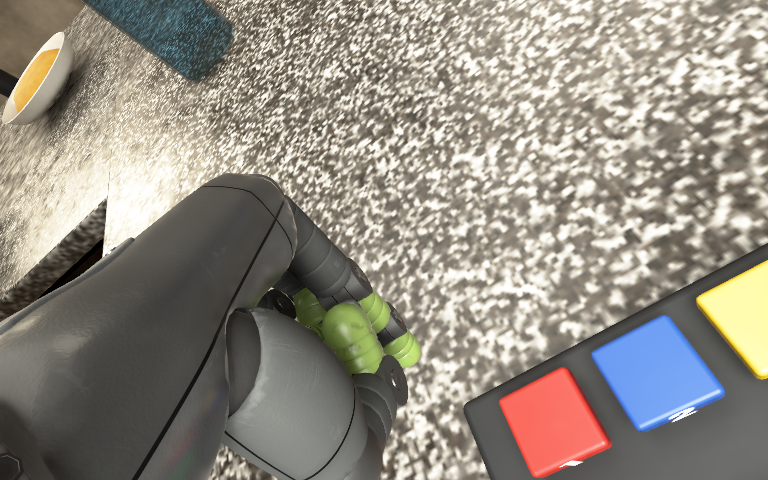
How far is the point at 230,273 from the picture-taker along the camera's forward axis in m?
0.101

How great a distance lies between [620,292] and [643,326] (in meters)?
0.042

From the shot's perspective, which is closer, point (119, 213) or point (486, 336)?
point (486, 336)

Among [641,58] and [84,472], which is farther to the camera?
[641,58]

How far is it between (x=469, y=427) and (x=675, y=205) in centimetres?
18.7

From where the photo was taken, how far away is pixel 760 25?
0.977 feet

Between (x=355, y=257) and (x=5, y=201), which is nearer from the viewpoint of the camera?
(x=355, y=257)

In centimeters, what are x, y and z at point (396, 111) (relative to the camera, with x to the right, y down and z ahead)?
(1.2, -12.5, 46.2)

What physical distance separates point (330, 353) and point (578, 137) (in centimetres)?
29.4

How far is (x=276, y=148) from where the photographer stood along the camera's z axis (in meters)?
0.558

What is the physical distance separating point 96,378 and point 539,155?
0.335m

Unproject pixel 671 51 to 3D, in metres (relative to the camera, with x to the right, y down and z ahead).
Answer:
(0.197, -0.129, 0.325)

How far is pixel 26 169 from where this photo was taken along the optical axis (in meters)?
1.186

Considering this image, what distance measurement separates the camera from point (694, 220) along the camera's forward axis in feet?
0.909

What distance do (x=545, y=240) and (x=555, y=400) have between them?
0.112 metres

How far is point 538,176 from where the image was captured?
346 mm

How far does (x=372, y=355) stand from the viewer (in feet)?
0.492

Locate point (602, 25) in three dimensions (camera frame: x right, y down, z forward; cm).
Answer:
(16.8, -16.5, 36.5)

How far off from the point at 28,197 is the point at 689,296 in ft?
4.230

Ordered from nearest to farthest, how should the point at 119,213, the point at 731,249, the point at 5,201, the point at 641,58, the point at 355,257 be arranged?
the point at 731,249, the point at 641,58, the point at 355,257, the point at 119,213, the point at 5,201

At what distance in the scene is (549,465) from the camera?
24.5 centimetres

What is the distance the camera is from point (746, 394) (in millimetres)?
225

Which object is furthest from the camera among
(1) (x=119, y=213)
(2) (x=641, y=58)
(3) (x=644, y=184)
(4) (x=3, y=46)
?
(4) (x=3, y=46)
